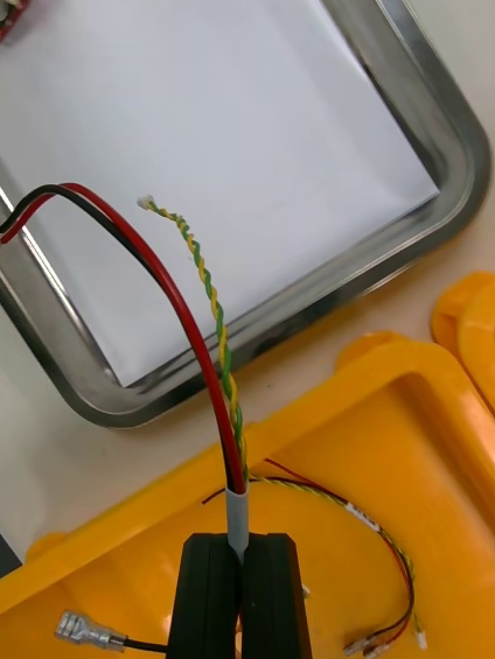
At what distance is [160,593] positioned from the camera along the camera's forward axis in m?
0.306

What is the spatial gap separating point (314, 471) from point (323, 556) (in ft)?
0.186

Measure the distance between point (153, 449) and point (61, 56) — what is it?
9.46 inches

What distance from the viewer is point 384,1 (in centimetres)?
21.2

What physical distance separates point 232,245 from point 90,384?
0.378 ft

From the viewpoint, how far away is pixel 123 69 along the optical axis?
10.04 inches

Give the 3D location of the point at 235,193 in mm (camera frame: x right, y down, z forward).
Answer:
(-7, -77, 259)

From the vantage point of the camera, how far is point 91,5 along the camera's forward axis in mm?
252

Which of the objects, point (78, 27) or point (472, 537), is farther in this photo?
point (472, 537)

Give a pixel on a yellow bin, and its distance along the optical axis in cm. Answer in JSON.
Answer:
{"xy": [472, 454], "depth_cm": 20.9}

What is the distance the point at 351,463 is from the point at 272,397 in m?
0.062

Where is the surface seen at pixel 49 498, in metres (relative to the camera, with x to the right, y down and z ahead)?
(-0.133, 0.114, 0.308)

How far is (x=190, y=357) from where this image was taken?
0.892 feet

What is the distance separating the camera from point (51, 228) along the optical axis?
0.901 ft

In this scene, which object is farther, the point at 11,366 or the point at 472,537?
the point at 11,366

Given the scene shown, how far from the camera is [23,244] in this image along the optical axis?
0.273 m

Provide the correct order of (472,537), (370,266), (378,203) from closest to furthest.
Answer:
(370,266)
(378,203)
(472,537)

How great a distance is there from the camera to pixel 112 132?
0.261 m
